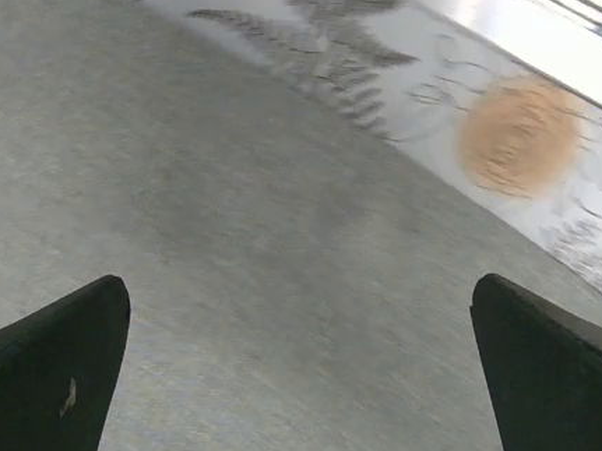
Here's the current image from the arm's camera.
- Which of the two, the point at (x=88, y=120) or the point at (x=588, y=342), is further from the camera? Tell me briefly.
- the point at (x=88, y=120)
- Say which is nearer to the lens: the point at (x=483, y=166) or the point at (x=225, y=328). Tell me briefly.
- It looks like the point at (x=483, y=166) is nearer.
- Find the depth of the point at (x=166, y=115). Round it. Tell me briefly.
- Around 0.22 meters.
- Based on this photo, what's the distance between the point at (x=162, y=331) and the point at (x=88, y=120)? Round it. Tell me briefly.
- About 0.09 meters, straight-line.
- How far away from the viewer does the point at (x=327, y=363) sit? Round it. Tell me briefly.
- The depth is 0.25 meters.
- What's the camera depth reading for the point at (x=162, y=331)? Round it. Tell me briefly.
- Approximately 0.25 meters.
